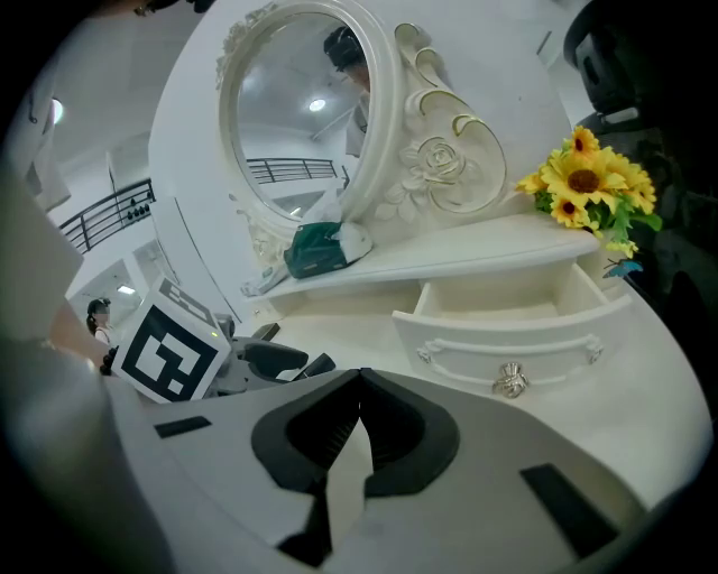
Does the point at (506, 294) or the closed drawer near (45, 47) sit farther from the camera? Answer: Not in the image
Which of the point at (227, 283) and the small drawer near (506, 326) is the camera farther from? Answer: The point at (227, 283)
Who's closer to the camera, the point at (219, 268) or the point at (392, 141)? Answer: The point at (392, 141)
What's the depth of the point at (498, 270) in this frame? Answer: 11.7 centimetres
